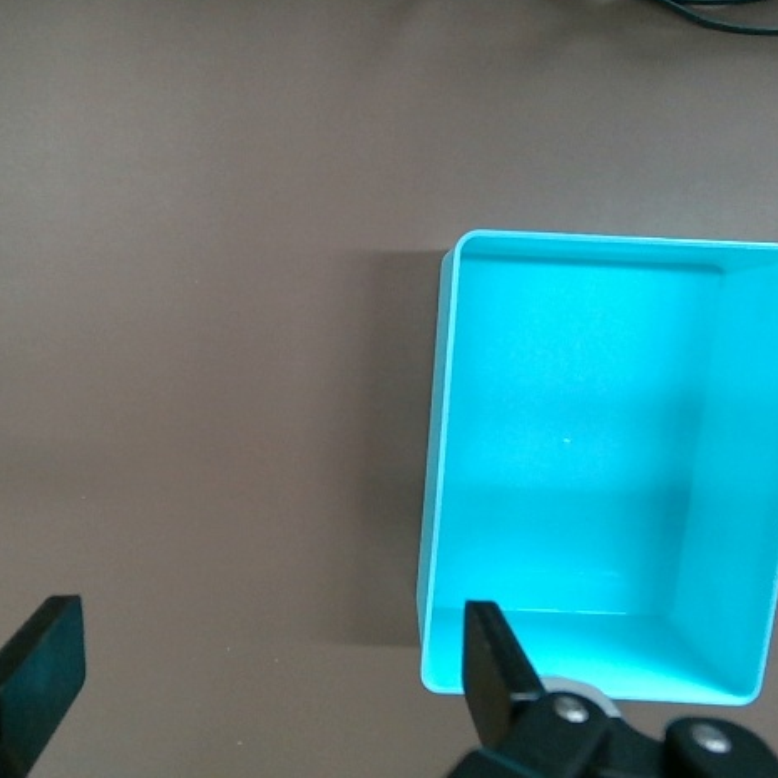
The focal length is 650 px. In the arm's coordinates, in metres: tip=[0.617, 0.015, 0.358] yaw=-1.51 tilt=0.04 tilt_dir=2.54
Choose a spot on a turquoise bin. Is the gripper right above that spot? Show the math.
Turquoise bin: at (624, 380)
Going straight down, the gripper lands at: (313, 389)
Offset right in the image: about 0.248 m
Offset up in the image: about 0.004 m
Image right, in the arm's axes = (cos(yaw), sin(yaw)) = (cos(-1.51), sin(-1.51)) = (0.061, -0.998)
Image up, in the arm's axes = (-sin(yaw), cos(yaw)) = (0.998, 0.061)
Move = offset right * image right + offset up * image up = 0.248 * (0.061, -0.998) + 0.004 * (0.998, 0.061) = (0.019, -0.247) m
Goal = tip + move = (0.617, 0.015) + (0.019, -0.247) = (0.636, -0.232) m
Distance to move = sqrt(0.019^2 + (-0.247)^2) = 0.248 m
Lined up (within 0.02 m)? 0.248 >= 0.02, so no
